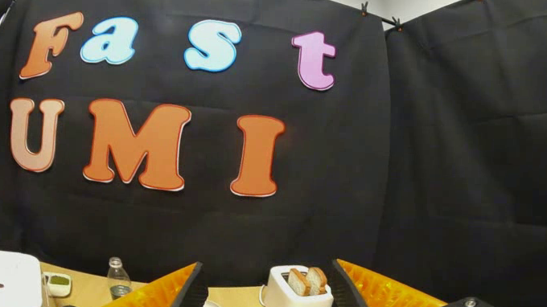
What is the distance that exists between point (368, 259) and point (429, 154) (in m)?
0.551

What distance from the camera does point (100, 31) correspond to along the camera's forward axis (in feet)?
2.283

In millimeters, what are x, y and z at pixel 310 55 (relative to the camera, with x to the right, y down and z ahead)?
(142, -427, 916)

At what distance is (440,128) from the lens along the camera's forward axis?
0.791 metres

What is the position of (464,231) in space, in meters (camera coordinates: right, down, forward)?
(0.616, 0.282, 0.626)

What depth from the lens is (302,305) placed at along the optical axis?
19.07 inches

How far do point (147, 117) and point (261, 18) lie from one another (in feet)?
1.978

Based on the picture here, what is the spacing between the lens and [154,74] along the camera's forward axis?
763 mm

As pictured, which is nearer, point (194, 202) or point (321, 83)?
point (194, 202)

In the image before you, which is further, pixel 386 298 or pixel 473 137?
pixel 473 137

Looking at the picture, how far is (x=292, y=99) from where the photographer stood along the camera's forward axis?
90.1cm

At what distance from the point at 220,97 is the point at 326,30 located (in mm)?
558

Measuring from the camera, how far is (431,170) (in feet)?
2.624

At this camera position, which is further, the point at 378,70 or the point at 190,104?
the point at 378,70

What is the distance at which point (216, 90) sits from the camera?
822 millimetres

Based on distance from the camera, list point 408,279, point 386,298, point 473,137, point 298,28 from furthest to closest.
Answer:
point 298,28, point 408,279, point 473,137, point 386,298

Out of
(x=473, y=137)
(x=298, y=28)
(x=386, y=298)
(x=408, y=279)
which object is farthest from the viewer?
(x=298, y=28)

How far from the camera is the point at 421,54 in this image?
2.981 ft

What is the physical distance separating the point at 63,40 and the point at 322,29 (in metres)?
1.055

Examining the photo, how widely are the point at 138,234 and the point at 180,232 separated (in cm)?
15.0

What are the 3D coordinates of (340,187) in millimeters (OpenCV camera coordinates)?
(257, 148, 954)

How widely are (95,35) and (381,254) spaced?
1465 mm

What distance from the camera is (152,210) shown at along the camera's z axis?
30.14 inches
